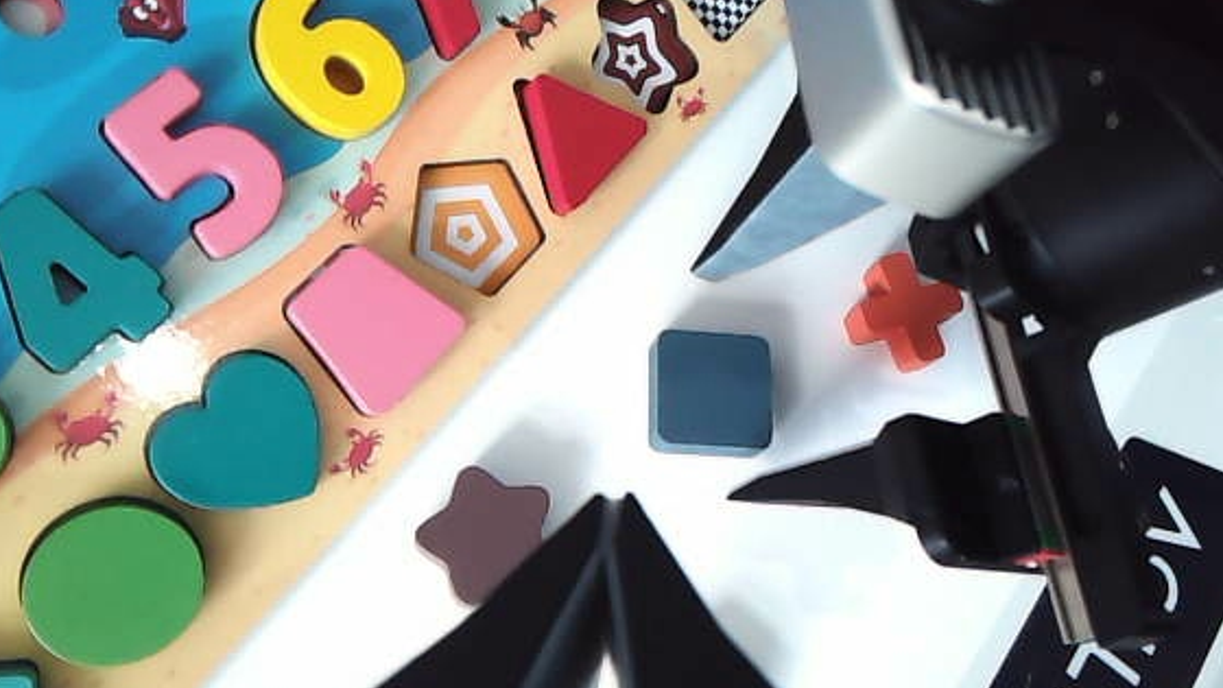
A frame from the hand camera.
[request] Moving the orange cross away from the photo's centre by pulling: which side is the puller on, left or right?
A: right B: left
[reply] A
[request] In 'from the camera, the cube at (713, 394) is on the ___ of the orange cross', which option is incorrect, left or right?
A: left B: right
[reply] B
